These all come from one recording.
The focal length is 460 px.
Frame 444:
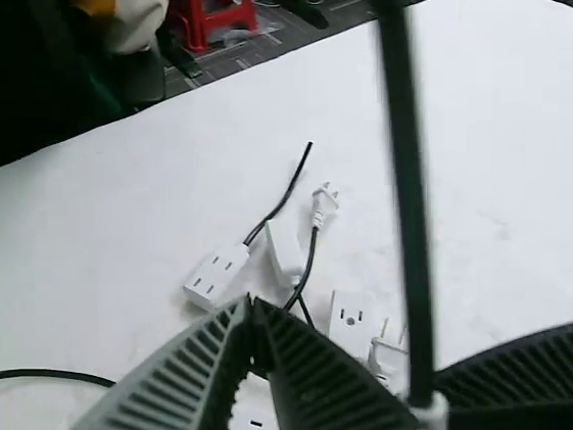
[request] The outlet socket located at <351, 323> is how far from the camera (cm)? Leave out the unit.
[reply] 30.3
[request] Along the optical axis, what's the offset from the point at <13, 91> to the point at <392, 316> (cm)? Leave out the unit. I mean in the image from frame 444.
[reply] -9.9
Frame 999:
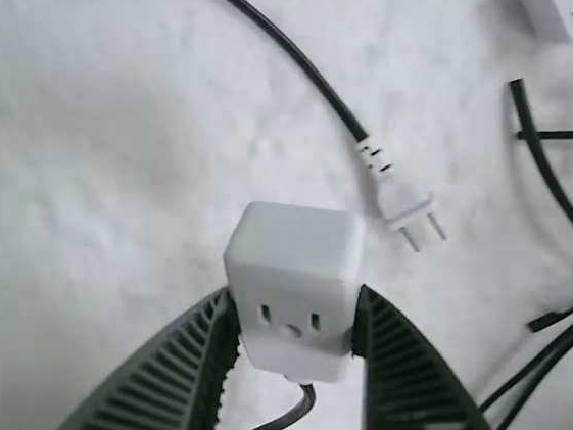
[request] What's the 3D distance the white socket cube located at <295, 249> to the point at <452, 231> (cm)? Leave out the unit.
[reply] 12.2
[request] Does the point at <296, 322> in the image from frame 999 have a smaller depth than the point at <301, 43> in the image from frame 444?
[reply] yes
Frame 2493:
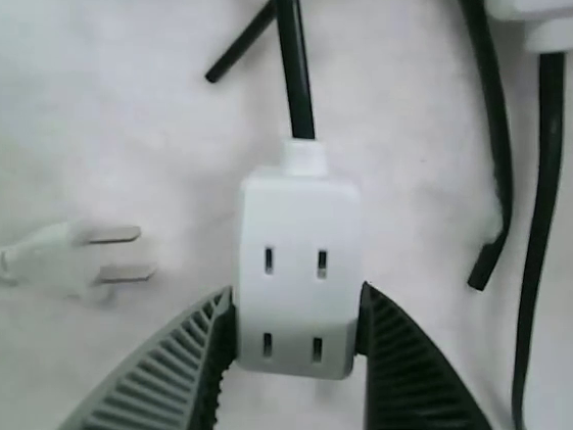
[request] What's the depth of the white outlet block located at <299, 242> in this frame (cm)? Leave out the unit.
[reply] 10.0
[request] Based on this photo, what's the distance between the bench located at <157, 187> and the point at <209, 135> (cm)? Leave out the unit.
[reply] 2.1
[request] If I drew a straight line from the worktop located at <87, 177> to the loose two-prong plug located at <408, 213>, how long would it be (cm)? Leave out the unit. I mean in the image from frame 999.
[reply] 13.6
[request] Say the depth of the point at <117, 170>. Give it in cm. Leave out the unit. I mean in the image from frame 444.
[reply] 44.7
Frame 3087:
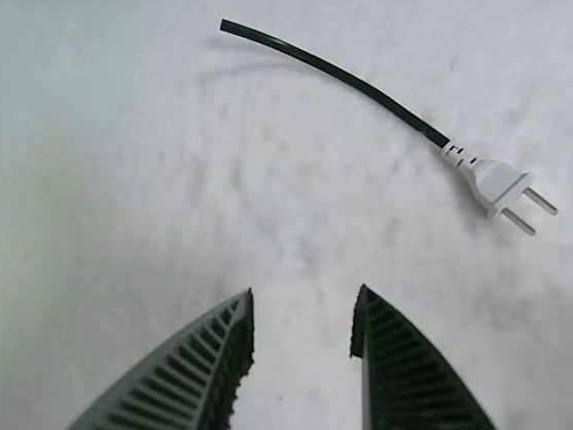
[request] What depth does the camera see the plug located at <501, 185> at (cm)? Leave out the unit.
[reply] 19.5
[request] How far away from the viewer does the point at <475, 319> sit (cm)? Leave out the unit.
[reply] 19.0
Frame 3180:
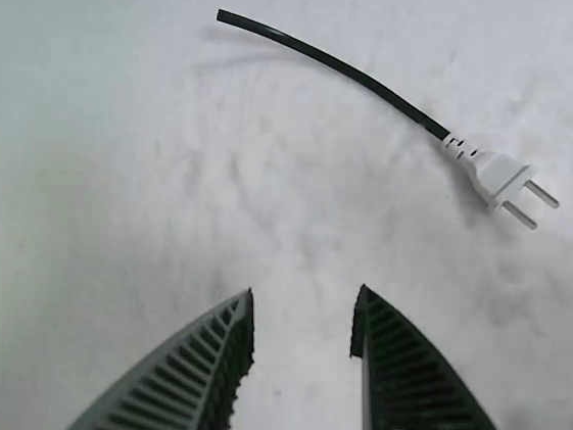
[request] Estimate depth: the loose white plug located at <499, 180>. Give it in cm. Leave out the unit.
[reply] 19.2
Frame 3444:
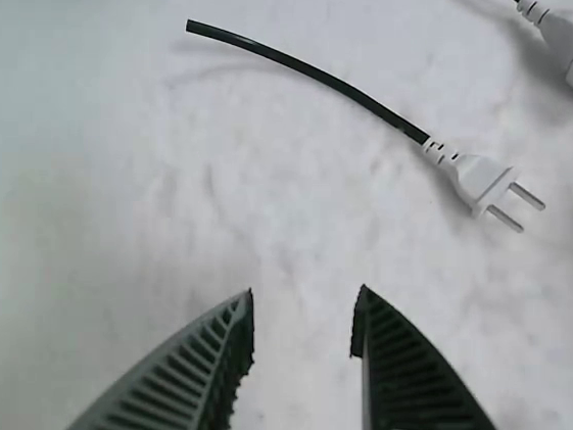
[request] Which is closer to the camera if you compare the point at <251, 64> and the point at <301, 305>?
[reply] point at <301, 305>
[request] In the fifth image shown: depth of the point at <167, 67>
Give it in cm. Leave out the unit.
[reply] 24.3
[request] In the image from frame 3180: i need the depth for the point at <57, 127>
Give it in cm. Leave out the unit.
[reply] 24.1
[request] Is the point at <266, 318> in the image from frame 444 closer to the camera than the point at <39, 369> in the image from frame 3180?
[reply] yes
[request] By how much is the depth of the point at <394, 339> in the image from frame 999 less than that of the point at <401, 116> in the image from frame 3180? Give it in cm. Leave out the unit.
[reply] 11.6
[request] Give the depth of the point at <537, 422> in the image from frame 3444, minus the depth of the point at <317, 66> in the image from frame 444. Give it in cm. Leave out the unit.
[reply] -38.4
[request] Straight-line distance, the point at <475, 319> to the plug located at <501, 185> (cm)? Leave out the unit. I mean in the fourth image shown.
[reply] 5.7
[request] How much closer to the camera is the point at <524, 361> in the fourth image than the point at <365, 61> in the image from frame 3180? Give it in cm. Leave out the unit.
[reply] 4.6
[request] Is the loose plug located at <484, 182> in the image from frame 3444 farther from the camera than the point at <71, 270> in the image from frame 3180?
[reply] no
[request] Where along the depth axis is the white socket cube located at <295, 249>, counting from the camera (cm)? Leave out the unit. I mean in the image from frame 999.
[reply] 10.3
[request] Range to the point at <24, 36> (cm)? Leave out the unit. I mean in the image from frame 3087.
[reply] 26.9
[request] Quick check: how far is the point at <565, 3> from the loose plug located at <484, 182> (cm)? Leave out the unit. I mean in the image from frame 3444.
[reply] 10.6
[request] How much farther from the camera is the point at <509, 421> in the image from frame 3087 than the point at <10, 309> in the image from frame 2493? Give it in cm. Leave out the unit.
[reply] 3.3
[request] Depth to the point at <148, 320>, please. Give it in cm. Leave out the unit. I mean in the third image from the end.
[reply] 20.7
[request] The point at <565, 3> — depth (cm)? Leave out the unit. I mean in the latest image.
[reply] 21.9
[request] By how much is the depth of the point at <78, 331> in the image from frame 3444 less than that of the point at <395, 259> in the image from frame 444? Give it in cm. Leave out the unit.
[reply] 15.9
